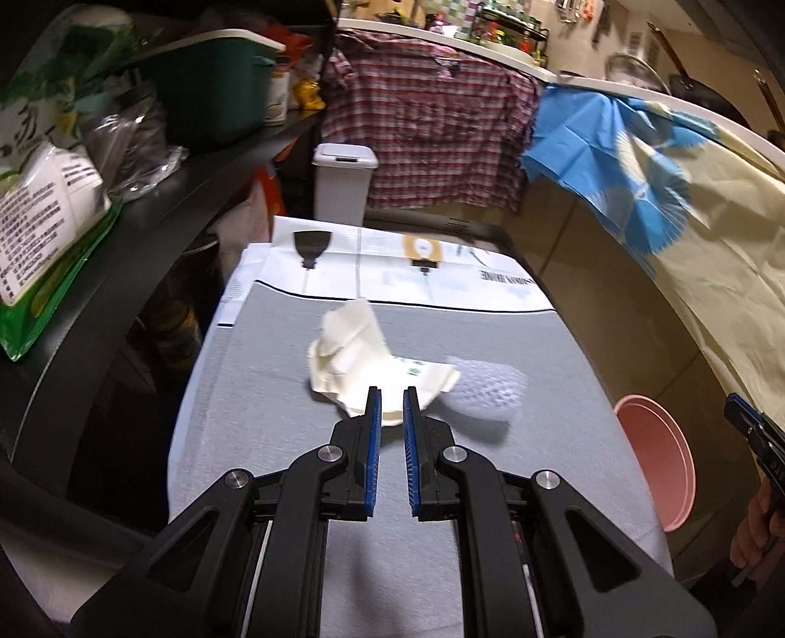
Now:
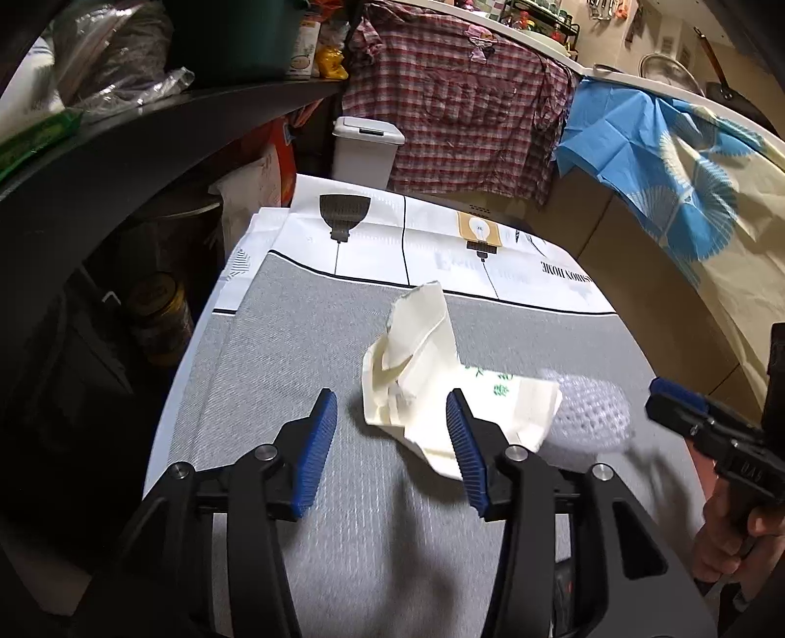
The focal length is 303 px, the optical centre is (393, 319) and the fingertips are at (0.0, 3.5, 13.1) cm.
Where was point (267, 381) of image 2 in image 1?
[253, 367]
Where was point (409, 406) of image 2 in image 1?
[341, 380]
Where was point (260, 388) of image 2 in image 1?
[248, 372]
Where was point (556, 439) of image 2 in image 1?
[453, 406]
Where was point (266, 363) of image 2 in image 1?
[252, 356]
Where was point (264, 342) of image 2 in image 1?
[251, 343]
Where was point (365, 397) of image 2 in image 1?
[312, 374]
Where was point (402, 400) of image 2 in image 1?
[335, 376]
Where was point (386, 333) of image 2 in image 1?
[322, 333]
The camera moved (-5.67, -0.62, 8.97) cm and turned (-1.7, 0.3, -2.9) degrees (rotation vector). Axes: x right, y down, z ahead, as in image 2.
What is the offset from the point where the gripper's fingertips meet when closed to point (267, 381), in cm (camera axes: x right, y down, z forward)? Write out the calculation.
Match in image 1: (253, 367)
Lens distortion: small
Corrected for the turn = (253, 367) rotated by (1.7, -0.3, 2.9) degrees = (250, 351)
Shift in y = 351 − 381 = -30 px
Pixels from centre = 351 − 319 = 32 px
Depth = (focal length × move down − pixels from centre × move ahead) / shift = (303 × (-0.62) − 32 × 8.97) / (-30) = (-187.86 − 287.04) / (-30) = -474.9 / (-30) = 15.8 cm
Right of the camera ≈ -7.1 cm
Down from the camera ≈ 3.5 cm
Offset = (right, down, depth) − fingertips = (-7.1, 3.5, 15.8) − (0.0, 3.5, 13.1) = (-7.1, 0.0, 2.7) cm
Between the fingers? no
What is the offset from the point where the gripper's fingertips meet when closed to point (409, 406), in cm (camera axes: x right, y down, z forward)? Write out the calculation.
Match in image 1: (341, 380)
Lens distortion: small
Corrected for the turn = (341, 380) rotated by (1.7, -0.3, 2.9) degrees = (337, 368)
Shift in x = 337 − 409 = -72 px
Pixels from centre = 337 − 393 = -56 px
Depth = (focal length × move right − pixels from centre × move ahead) / shift = (303 × (-5.67) − (-56) × 8.97) / (-72) = (-1718.01 − (-502.32)) / (-72) = -1215.69 / (-72) = 16.9 cm
Right of the camera = (x − centre x) × depth / focal length = (409 − 393) × 16.9 / 303 = 0.9 cm
Down from the camera = (y − centre y) × depth / focal length = (406 − 319) × 16.9 / 303 = 4.9 cm
Offset = (right, down, depth) − fingertips = (0.9, 4.9, 16.9) − (0.0, 3.5, 13.1) = (0.9, 1.4, 3.8) cm
Between the fingers? no
